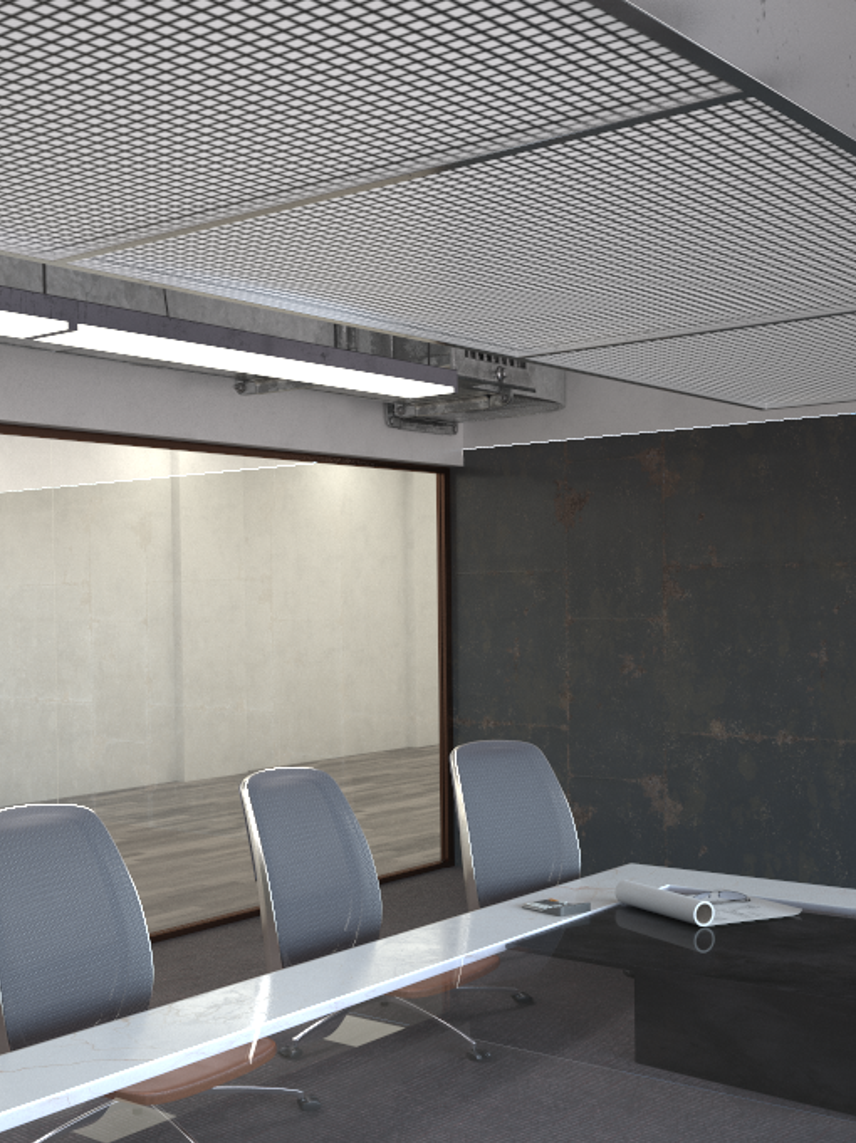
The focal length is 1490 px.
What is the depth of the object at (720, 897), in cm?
436.0
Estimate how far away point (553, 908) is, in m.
4.287
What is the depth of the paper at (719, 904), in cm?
428.5
